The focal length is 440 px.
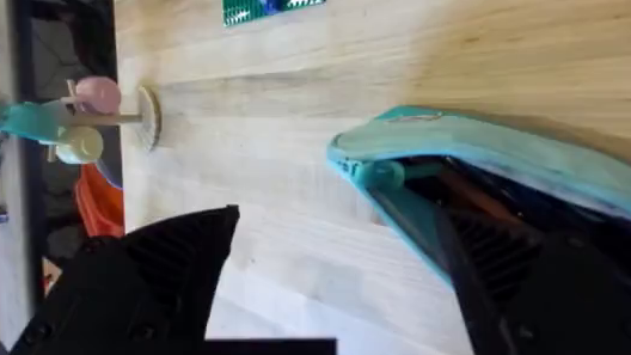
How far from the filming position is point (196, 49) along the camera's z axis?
1.841ft

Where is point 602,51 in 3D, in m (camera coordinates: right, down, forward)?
(0.166, -0.073, 0.247)

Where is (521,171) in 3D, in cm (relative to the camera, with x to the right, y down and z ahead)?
(9.1, -0.3, 18.9)

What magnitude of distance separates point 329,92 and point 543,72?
186 mm

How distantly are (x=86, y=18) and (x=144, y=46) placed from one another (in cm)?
185.2

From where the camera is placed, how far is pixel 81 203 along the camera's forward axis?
3.555ft

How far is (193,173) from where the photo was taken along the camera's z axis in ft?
1.948

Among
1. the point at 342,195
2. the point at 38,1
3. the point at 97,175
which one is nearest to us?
the point at 342,195

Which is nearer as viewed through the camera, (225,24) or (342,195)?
(342,195)

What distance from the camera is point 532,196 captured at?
242 mm

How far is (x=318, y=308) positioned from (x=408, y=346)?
0.349 ft

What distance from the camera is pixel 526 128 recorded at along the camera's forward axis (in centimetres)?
28.0

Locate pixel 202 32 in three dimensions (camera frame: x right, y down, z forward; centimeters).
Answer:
(-13.9, -17.9, 54.6)

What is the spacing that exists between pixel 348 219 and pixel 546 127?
18.7 centimetres

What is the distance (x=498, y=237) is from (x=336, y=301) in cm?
29.1

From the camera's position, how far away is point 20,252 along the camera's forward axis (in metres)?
1.895

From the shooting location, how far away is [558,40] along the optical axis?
26.3cm

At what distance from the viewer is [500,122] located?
0.961ft

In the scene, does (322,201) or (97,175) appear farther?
(97,175)

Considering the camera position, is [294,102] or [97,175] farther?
[97,175]

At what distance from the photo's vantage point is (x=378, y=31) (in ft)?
1.176

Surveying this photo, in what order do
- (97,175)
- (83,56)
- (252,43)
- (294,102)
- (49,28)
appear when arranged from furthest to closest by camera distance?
(49,28) → (83,56) → (97,175) → (252,43) → (294,102)

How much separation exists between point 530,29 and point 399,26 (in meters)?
0.101
